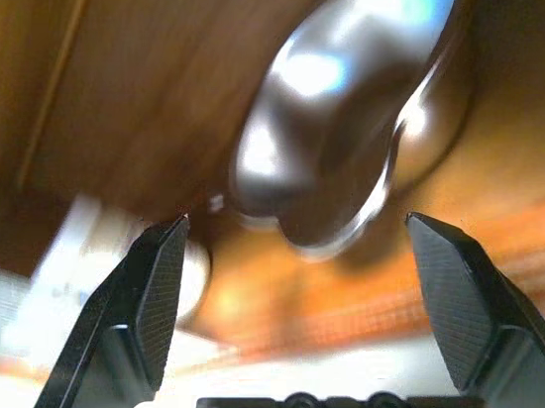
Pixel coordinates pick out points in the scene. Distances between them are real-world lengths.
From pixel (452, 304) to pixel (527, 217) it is 1.8 inches.
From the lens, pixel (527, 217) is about 4.4 inches away.
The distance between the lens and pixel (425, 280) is 4.0 inches.
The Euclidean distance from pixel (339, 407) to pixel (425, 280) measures 1.9 inches.
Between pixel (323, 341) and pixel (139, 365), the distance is 4.1 inches.
